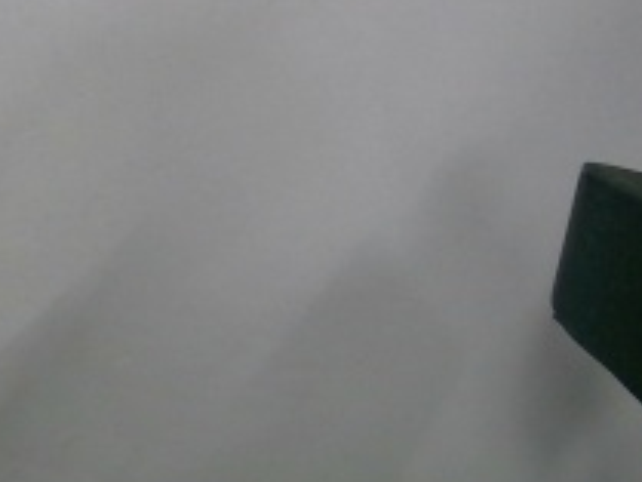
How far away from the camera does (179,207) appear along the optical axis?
12.7 cm

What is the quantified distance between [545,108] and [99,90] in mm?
92

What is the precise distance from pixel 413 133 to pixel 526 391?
0.052 meters

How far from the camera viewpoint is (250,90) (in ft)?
0.452

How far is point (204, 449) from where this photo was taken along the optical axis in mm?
113

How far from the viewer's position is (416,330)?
0.405 feet

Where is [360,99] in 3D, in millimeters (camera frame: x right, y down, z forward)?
(8, -29, 139)

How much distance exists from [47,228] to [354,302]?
0.197 feet

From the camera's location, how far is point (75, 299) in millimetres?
119

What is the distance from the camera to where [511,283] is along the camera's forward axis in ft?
0.421

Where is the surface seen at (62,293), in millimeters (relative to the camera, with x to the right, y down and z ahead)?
(-48, 10, 119)

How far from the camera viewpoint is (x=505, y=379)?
122mm

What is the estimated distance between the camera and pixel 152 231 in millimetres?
125

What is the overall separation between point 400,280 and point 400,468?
0.105 ft

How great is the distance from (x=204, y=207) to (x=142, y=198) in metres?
0.012

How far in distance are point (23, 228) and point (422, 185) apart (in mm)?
78

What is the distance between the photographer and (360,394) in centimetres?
11.9

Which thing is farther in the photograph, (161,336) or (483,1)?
(483,1)

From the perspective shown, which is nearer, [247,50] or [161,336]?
[161,336]

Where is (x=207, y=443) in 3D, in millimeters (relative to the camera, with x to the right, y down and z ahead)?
(-19, 34, 113)

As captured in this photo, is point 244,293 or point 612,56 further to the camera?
point 612,56
